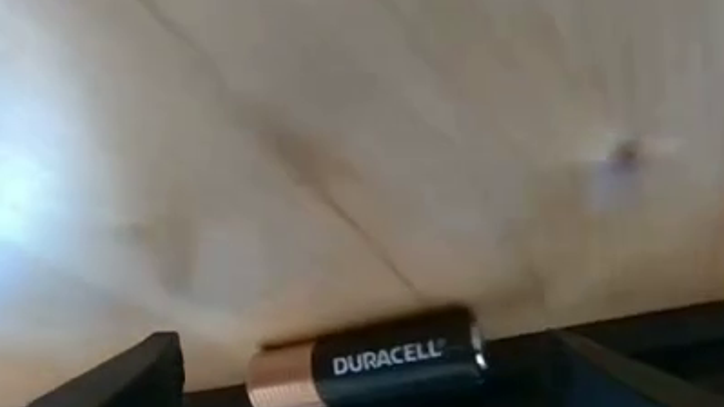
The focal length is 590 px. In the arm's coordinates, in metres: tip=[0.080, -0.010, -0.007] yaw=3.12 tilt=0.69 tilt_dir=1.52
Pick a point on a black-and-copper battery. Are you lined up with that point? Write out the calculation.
Black-and-copper battery: at (367, 364)
Where the gripper would land if lowered straight down: (369, 311)
Gap right in the image ≈ 0.000 m
Gap up in the image ≈ -0.010 m
Image right, in the arm's axes = (cos(yaw), sin(yaw)) = (cos(3.12), sin(3.12)) = (-1.000, 0.022)
Image up, in the arm's axes = (-sin(yaw), cos(yaw)) = (-0.022, -1.000)
Move = gap right × image right + gap up × image up = 0.000 × (-1.000, 0.022) + (-0.010) × (-0.022, -1.000) = (0.000, 0.010) m
New position = tip + move = (0.080, -0.010) + (0.000, 0.010) = (0.080, 0.000) m
Length of the move = √(0.000² + 0.010²) = 0.010 m
Lined up (within 0.02 m)? 0.010 < 0.02, so yes
